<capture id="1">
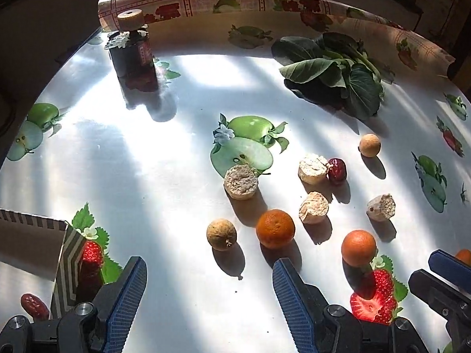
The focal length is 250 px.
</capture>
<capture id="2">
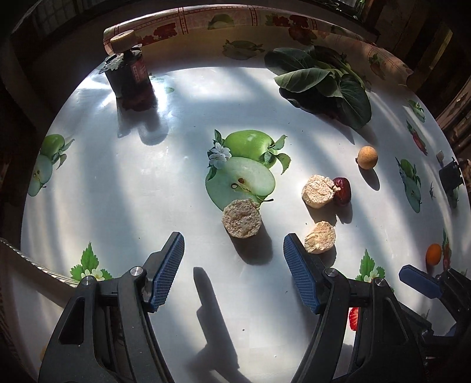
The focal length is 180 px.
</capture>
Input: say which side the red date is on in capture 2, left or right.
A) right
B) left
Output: A
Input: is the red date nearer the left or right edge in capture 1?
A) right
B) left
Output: B
